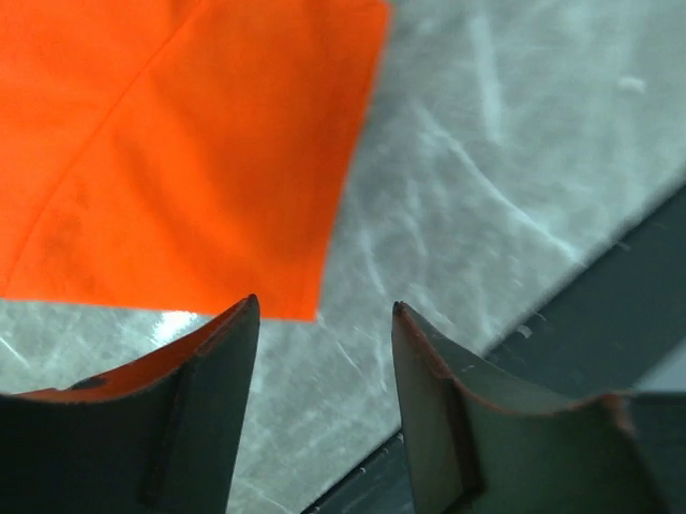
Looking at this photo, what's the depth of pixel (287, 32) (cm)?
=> around 17.1 cm
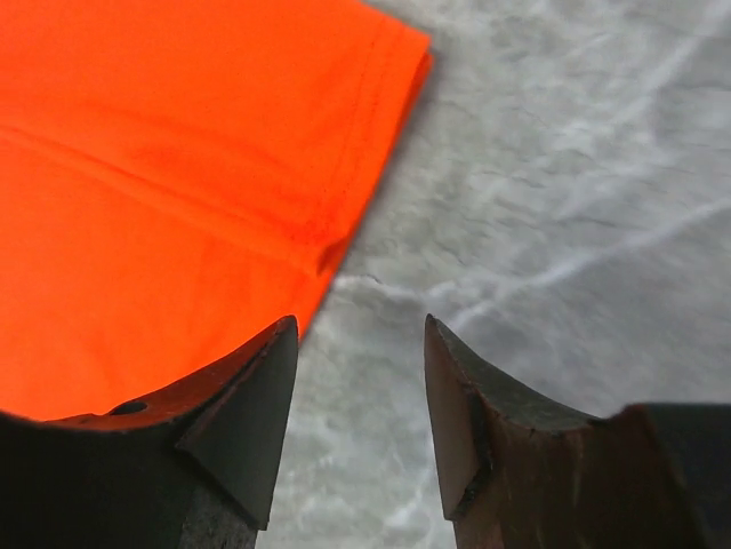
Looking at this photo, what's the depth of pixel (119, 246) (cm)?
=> around 18.2 cm
